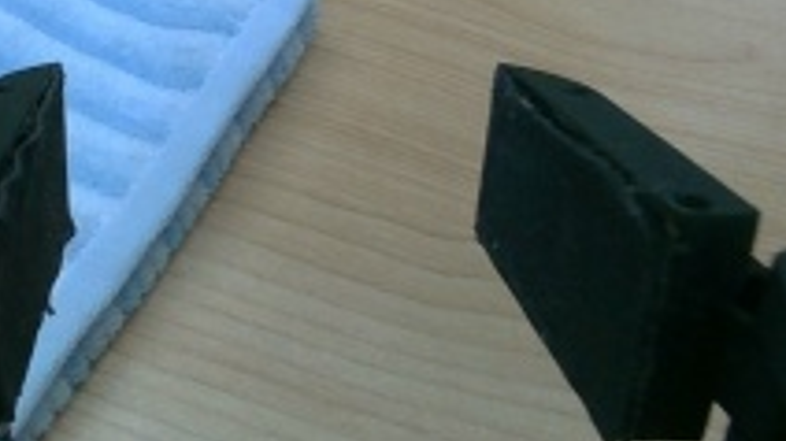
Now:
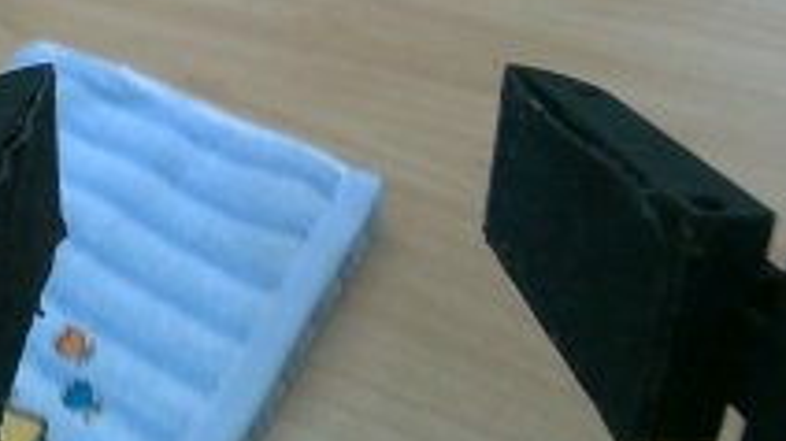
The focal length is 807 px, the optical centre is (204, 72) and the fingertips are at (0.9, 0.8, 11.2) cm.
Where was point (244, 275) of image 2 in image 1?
[162, 78]
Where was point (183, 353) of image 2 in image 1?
[90, 158]
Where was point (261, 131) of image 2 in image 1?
out of view
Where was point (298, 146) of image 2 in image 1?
out of view
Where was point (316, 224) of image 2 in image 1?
[244, 20]
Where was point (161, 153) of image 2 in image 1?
out of view
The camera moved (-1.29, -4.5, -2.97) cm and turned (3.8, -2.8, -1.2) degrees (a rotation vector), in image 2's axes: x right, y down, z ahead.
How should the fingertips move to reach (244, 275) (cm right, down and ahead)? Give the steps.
Match in image 1: (162, 78)
Lens distortion: small
Without the rotation = (162, 78) rotated by (-3.8, 2.8, 1.2) degrees = (201, 131)
Parallax in y = 131 - 275 = -144 px
Pixels from centre = 131 - 72 = 59 px
Depth = (focal length · move down - pixels from centre · move ahead) / parallax = (807 · (-4.5) - 59 · (-2.97)) / (-144) = (-3631.5 - (-175.23)) / (-144) = -3456.27 / (-144) = 24.0 cm
Right of the camera = (x - centre x) · depth / focal length = (244 - 204) · 24.0 / 807 = 1.2 cm
Down from the camera = (y - centre y) · depth / focal length = (275 - 72) · 24.0 / 807 = 6.0 cm
From the fingertips = (right, down, depth) - fingertips = (1.2, 6.0, 24.0) - (0.9, 0.8, 11.2) = (0.3, 5.2, 12.8) cm
Is that point where the fingertips would close? no
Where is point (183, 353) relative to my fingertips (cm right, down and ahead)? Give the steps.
Match in image 1: (90, 158)
Lens distortion: small
Without the rotation = (90, 158) rotated by (-3.8, 2.8, 1.2) degrees = (127, 210)
Parallax in y = 210 - 353 = -143 px
Pixels from centre = 210 - 72 = 138 px
Depth = (focal length · move down - pixels from centre · move ahead) / parallax = (807 · (-4.5) - 138 · (-2.97)) / (-143) = (-3631.5 - (-409.86)) / (-143) = -3221.64 / (-143) = 22.5 cm
Right of the camera = (x - centre x) · depth / focal length = (183 - 204) · 22.5 / 807 = -0.6 cm
Down from the camera = (y - centre y) · depth / focal length = (353 - 72) · 22.5 / 807 = 7.8 cm
From the fingertips = (right, down, depth) - fingertips = (-0.6, 7.8, 22.5) - (0.9, 0.8, 11.2) = (-1.5, 7.0, 11.3) cm
Is that point where the fingertips would close? no
